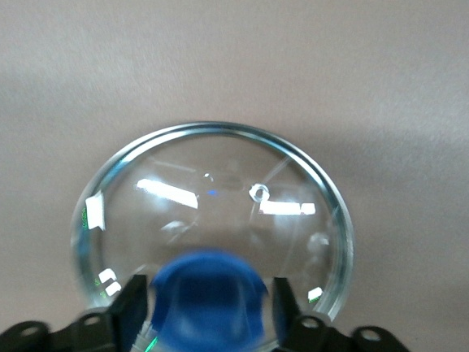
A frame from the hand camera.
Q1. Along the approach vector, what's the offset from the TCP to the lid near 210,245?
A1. 4.7 cm

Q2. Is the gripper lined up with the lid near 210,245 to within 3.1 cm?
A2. yep

